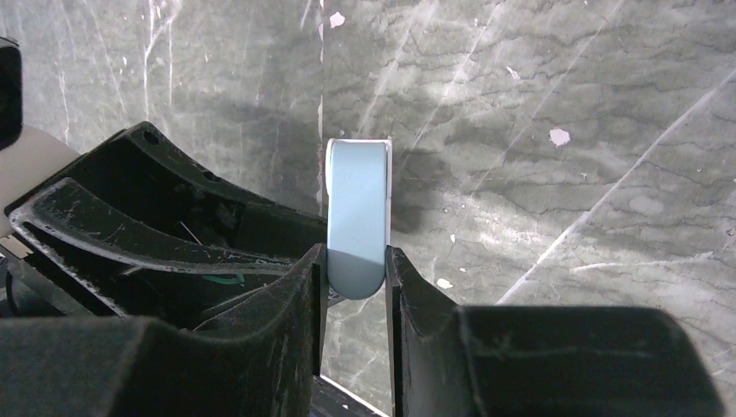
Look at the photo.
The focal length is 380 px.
distance from camera to the surface at (x=325, y=262): 13.4 centimetres.
the surface at (x=24, y=259) camera range: 13.4 centimetres.
distance between the surface at (x=630, y=78) and the surface at (x=669, y=169): 3.5 centimetres.
extra camera distance the surface at (x=341, y=350) compared to the surface at (x=42, y=150): 11.8 centimetres.
lens-to-surface at (x=669, y=169) distance: 13.0 centimetres.
camera-to-surface at (x=529, y=119) distance: 14.8 centimetres.
the surface at (x=630, y=78) depth (from camera): 12.6 centimetres.
